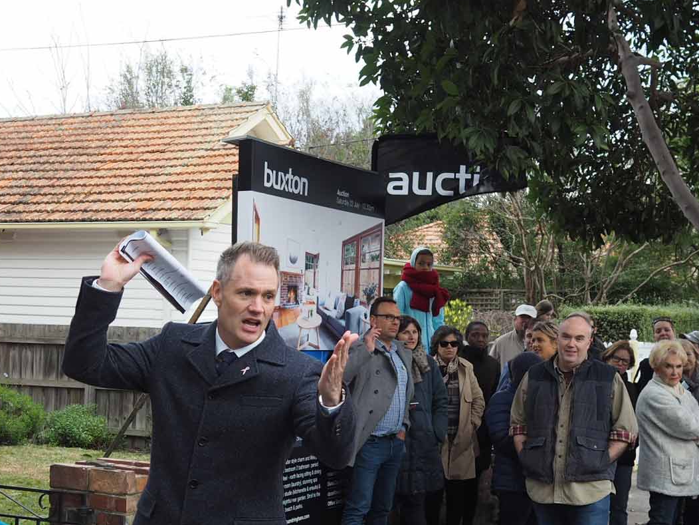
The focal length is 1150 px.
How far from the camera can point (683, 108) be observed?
11878mm

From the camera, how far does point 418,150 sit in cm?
966

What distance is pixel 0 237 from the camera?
20110 mm

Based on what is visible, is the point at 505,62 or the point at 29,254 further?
the point at 29,254

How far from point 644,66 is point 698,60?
2.27 feet

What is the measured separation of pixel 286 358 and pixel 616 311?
940 inches

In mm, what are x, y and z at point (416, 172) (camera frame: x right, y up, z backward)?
(546, 732, -9650)

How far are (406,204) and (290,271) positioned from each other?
1.95m

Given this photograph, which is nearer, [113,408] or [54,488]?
[54,488]

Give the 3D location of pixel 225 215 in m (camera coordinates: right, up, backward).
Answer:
(-1.96, 0.75, -18.18)

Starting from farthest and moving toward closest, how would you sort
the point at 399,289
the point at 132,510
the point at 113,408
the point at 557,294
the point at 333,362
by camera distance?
the point at 557,294 > the point at 113,408 > the point at 399,289 > the point at 132,510 > the point at 333,362

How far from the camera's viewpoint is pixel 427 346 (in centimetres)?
1049

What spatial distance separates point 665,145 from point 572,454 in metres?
4.04

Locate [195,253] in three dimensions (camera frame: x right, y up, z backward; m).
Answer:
(-2.48, 0.14, -18.38)

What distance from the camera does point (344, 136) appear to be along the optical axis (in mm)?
43800

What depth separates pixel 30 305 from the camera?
19.8 meters

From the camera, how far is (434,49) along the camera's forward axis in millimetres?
8577

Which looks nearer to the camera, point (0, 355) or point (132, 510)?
point (132, 510)

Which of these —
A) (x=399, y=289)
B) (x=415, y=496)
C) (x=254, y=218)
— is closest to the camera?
(x=254, y=218)

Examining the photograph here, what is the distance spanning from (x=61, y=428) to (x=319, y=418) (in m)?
12.8

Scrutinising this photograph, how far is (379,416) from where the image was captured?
8.30 meters

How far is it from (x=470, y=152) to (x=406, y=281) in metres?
1.90

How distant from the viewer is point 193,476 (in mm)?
3840
